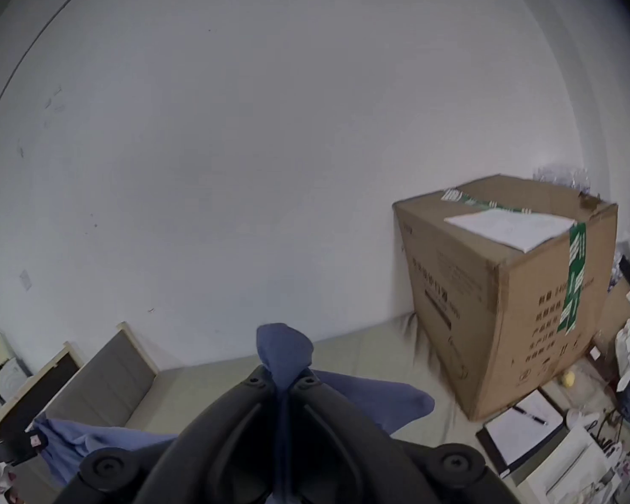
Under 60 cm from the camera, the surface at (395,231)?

No

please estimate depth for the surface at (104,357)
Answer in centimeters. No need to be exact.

Its depth is about 84 cm.

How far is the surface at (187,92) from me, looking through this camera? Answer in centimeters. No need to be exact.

It's 76 cm away.

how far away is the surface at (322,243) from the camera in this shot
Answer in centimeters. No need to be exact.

Roughly 99 cm from the viewpoint.

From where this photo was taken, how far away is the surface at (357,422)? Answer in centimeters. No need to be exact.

About 6 cm from the camera.

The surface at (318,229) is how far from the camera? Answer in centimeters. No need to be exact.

Close to 97 cm.

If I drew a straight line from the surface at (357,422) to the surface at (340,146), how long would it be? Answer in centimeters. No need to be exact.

Around 93 cm.

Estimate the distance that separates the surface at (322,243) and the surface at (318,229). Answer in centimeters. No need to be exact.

Looks like 6 cm.

